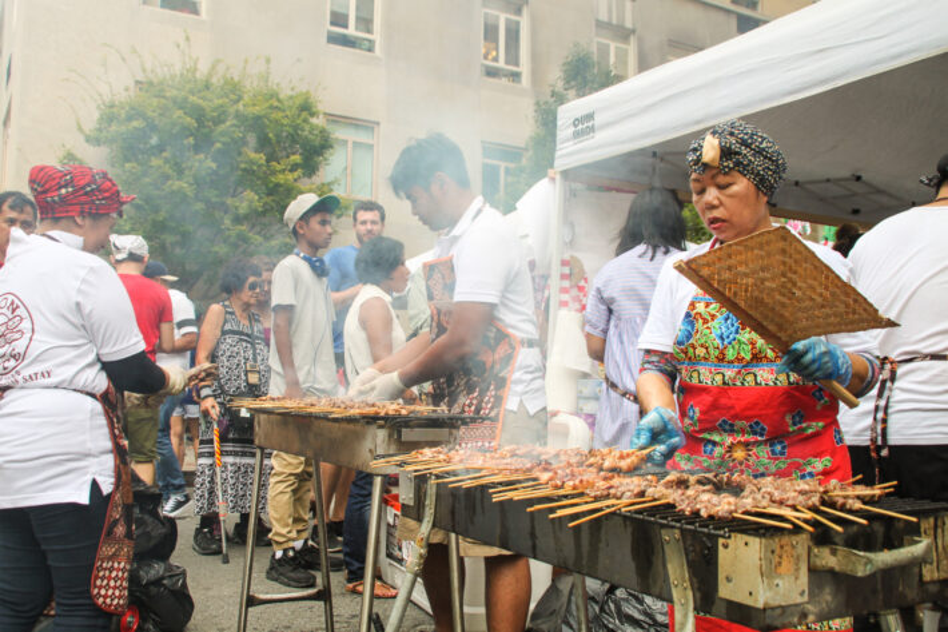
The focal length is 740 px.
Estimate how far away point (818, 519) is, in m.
1.238
